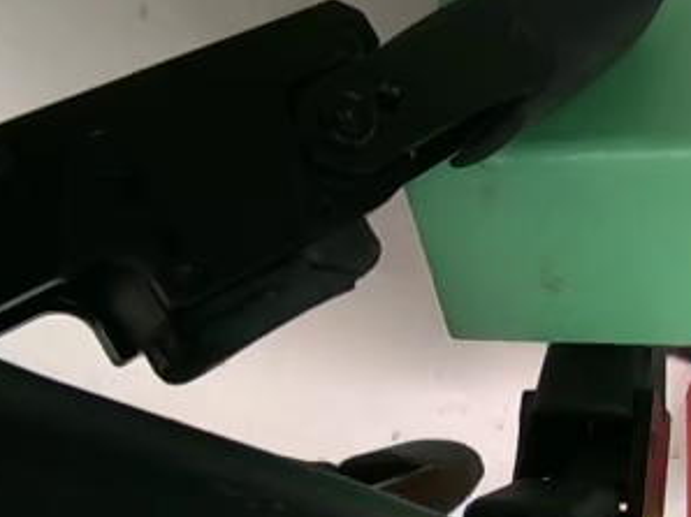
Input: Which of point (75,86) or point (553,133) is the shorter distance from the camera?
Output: point (553,133)
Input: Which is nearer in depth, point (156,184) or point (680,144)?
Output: point (156,184)
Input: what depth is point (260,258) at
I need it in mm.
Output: about 87 mm
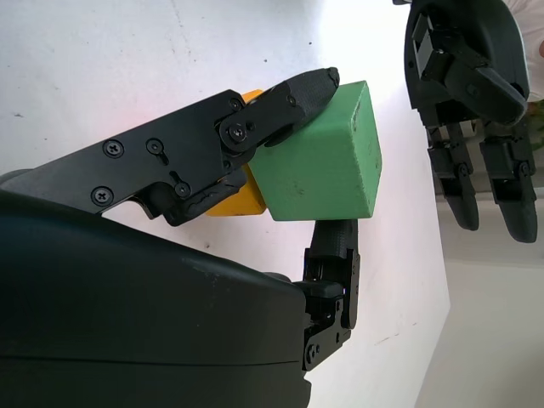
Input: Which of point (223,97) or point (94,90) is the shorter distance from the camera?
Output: point (223,97)
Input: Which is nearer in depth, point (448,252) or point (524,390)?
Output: point (524,390)
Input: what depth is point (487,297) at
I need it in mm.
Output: about 1173 mm
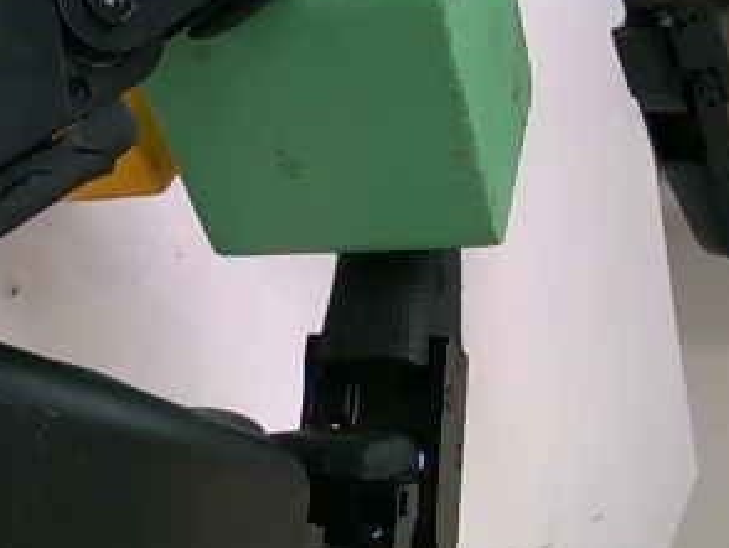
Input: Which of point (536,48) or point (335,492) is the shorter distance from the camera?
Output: point (335,492)
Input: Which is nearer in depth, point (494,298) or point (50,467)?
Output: point (50,467)
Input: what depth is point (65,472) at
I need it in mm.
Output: about 69 mm
